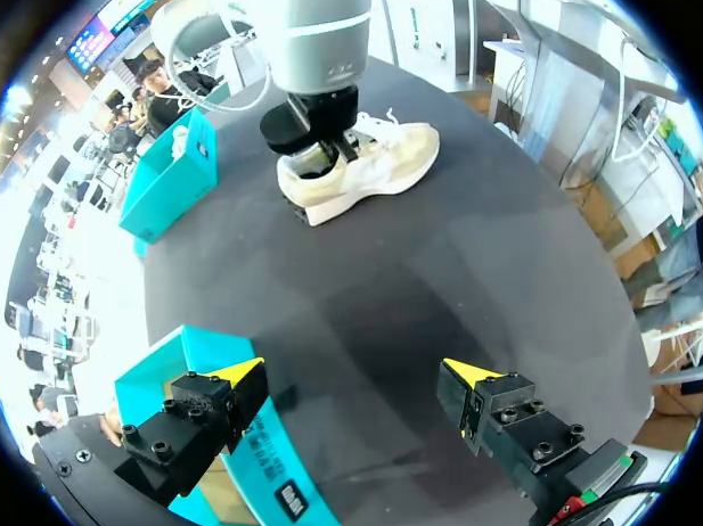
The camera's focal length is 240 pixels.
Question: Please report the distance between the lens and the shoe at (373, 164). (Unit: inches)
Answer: 13.6 in.

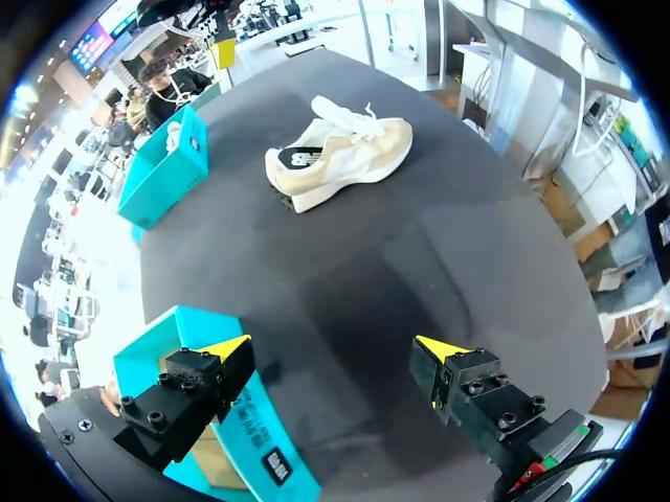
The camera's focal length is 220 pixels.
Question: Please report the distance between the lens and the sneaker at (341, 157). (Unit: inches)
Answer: 13.0 in.

